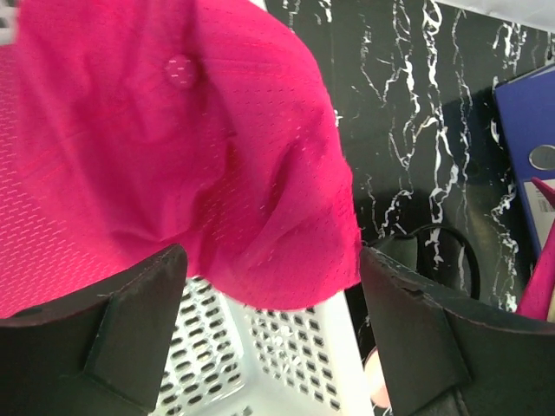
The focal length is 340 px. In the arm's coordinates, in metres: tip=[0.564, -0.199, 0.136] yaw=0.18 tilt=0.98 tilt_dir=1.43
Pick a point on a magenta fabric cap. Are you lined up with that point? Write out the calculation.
Magenta fabric cap: at (162, 123)
Going straight down, the gripper lands at: (267, 253)
Gap right in the image ≈ -0.044 m
Gap up in the image ≈ 0.064 m
Image right, in the arm's axes = (cos(yaw), sin(yaw)) = (cos(0.18), sin(0.18)) = (0.984, 0.179)
Image up, in the arm's axes = (-sin(yaw), cos(yaw)) = (-0.179, 0.984)
Move = gap right × image right + gap up × image up = -0.044 × (0.984, 0.179) + 0.064 × (-0.179, 0.984) = (-0.055, 0.055) m
Goal = tip + move = (0.564, -0.199) + (-0.055, 0.055) = (0.509, -0.144) m
Length of the move = √((-0.055)² + 0.055²) = 0.078 m
Lined up (within 0.02 m)? 0.078 ≥ 0.02, so no
